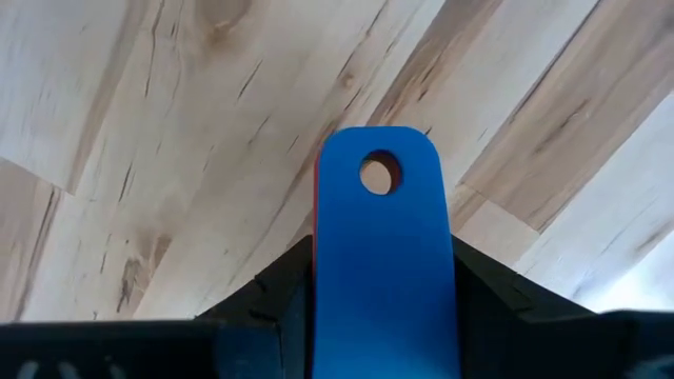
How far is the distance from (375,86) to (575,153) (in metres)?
0.083

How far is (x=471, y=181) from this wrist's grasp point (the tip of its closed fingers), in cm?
5.5

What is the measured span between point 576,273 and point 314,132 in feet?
0.427

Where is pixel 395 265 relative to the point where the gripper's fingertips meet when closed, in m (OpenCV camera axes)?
(0.001, -0.002, -0.035)

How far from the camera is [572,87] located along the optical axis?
0.126 meters

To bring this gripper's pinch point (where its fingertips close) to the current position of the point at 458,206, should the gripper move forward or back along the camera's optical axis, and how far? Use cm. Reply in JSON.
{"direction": "forward", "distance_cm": 3.3}

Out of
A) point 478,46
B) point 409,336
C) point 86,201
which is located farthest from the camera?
point 86,201

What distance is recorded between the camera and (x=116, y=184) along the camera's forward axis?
144 mm

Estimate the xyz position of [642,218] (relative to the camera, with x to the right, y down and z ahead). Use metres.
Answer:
(0.125, 0.012, 0.141)

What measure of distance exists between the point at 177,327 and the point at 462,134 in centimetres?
12.2

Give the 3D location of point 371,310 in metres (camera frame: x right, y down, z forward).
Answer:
(0.006, 0.025, 0.072)

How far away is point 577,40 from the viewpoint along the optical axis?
4.77 inches

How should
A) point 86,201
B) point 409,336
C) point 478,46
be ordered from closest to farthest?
point 409,336, point 478,46, point 86,201

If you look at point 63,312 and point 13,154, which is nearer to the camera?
point 13,154

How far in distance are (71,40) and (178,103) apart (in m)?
0.044

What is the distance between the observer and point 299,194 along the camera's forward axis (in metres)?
0.142

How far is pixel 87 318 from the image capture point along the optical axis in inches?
6.52

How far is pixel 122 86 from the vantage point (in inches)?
5.16

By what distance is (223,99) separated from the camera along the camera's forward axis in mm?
131

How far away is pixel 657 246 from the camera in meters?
0.144

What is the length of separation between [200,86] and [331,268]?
0.312 feet

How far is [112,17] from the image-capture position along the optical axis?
12.4 centimetres

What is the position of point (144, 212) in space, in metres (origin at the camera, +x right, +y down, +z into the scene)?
(-0.086, 0.009, 0.147)

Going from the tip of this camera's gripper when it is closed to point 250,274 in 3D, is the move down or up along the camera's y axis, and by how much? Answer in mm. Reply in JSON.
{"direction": "down", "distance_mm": 20}

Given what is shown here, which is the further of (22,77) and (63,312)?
(63,312)

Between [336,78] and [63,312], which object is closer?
[336,78]

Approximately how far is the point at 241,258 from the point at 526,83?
0.447 ft
